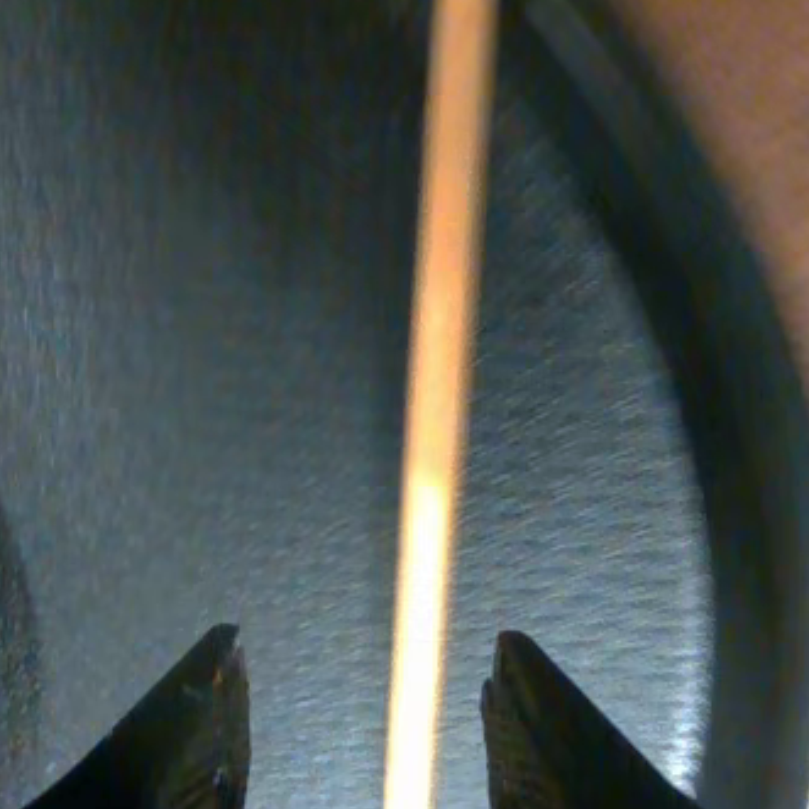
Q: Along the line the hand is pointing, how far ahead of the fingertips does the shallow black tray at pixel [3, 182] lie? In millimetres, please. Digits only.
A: 61
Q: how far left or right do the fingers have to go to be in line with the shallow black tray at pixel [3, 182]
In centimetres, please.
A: 6 left
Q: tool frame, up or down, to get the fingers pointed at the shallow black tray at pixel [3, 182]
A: up
